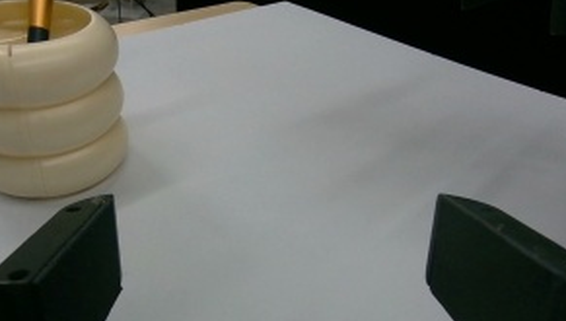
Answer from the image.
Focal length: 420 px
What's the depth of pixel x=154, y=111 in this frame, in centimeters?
Depth: 36.3 cm.
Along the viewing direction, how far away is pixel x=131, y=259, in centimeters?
22.8 cm, roughly.
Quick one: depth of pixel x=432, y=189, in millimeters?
Somewhere near 322 mm.
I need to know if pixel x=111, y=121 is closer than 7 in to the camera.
No.
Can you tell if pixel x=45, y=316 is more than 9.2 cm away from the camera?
No.
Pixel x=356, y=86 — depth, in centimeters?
Close to 45.5 cm.
